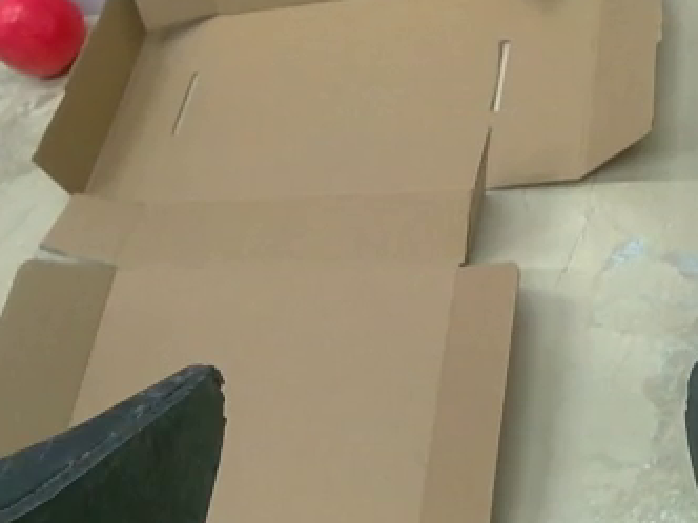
Question: If you stretched a string from point (501,76) straight to point (310,269), how long would it be?
Answer: About 7 inches

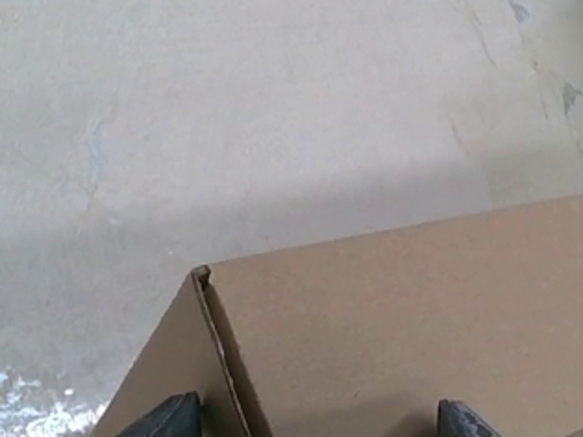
Question: If you stretched a string from point (347,60) straight to point (300,193), how long would it be?
Answer: About 4 inches

